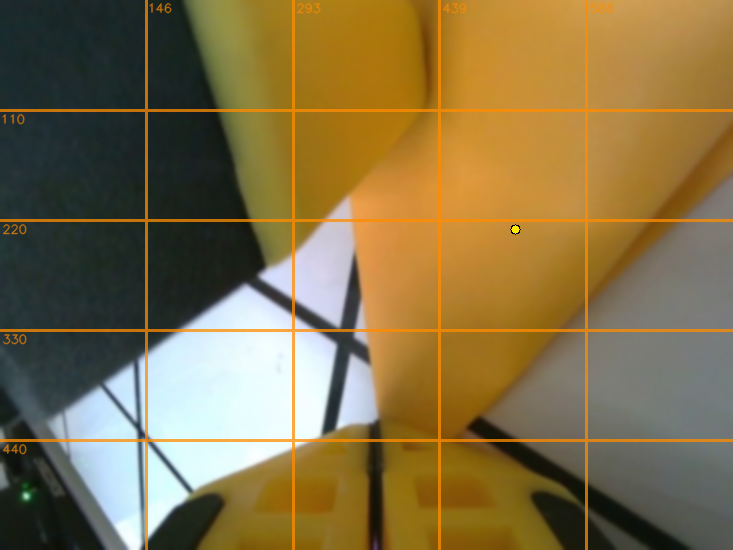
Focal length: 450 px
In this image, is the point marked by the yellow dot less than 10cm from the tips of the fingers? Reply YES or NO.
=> YES
